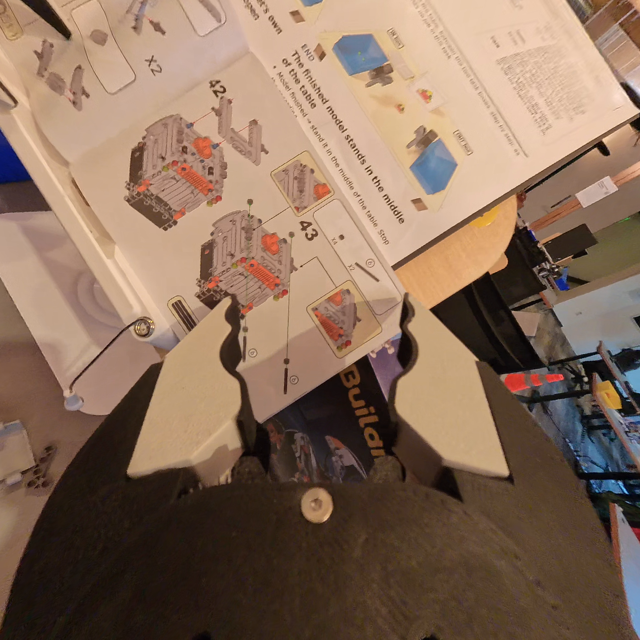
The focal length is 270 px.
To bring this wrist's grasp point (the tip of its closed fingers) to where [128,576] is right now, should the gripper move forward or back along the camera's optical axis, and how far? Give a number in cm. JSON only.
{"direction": "back", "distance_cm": 11.1}

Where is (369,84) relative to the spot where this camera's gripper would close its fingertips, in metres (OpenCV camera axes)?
(0.029, -0.124, 0.006)

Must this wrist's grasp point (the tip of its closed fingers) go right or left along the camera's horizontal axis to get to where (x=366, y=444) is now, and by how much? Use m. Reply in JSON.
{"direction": "right", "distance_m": 0.031}

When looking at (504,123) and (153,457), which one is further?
(504,123)

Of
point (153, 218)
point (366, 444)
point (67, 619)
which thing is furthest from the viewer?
point (366, 444)

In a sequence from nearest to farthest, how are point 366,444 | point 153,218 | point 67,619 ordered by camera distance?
1. point 67,619
2. point 153,218
3. point 366,444

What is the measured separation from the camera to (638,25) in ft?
11.911

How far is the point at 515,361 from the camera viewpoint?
3.251ft

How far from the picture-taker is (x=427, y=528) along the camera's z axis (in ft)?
0.153

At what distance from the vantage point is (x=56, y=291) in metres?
0.267

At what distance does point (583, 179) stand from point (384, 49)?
23.546ft

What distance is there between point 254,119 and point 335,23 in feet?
0.248

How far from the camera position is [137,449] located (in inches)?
2.44

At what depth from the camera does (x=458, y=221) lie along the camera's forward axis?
0.157m

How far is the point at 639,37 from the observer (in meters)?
3.635

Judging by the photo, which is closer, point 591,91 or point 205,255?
point 205,255

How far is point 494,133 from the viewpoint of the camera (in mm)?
161

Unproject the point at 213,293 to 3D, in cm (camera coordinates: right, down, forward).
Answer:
(-6.2, -1.5, 15.5)

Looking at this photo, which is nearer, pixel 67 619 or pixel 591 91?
pixel 67 619

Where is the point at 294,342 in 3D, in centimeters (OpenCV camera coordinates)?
(-1.5, 1.3, 15.6)

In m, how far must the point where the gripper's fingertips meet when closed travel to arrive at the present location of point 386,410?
0.083

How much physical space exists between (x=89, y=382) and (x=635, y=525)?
131.40 inches

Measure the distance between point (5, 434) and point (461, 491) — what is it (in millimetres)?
323

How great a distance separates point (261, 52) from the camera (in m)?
0.159

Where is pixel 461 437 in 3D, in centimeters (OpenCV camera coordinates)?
(3.5, 2.9, 6.6)

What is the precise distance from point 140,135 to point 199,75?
48mm

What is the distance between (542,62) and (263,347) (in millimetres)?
265
